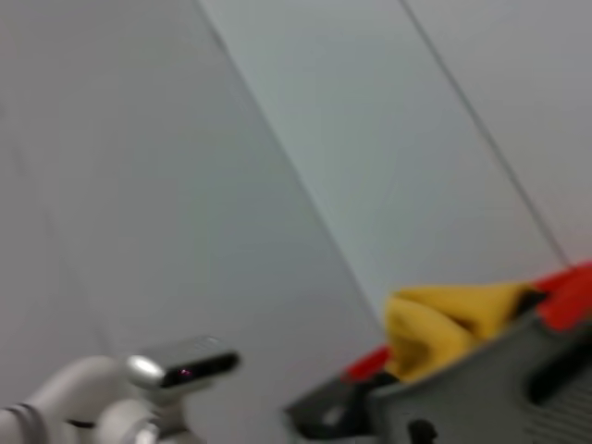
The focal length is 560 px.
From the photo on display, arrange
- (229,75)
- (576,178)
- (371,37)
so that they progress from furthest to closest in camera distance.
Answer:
(229,75), (371,37), (576,178)

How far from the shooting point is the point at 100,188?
2.717ft

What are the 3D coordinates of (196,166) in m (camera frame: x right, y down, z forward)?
(-0.170, -0.091, 0.903)

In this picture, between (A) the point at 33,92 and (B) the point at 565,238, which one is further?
(A) the point at 33,92

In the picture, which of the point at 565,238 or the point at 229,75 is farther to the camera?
the point at 229,75

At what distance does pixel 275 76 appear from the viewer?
908 mm

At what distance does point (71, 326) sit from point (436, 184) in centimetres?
50.9

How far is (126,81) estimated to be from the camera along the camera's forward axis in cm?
90.7

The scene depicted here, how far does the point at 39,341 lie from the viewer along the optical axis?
726 millimetres

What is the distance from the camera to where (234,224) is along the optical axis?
2.932ft

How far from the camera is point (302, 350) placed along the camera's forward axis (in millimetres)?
862

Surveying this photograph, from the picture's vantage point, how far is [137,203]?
0.84 metres

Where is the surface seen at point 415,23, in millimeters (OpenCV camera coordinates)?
(127, -224, 633)

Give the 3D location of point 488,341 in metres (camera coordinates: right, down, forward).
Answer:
(0.141, 0.089, 0.425)

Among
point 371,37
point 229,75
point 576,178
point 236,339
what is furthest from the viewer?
point 229,75

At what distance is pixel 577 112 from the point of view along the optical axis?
51.2 cm

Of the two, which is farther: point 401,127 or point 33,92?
point 33,92

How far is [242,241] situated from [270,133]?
213 mm

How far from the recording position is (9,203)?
0.77 metres

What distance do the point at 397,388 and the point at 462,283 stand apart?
32.0 centimetres

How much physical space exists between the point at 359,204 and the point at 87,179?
1.323ft

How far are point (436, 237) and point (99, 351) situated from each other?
0.47 meters

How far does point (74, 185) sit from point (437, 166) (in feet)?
1.68
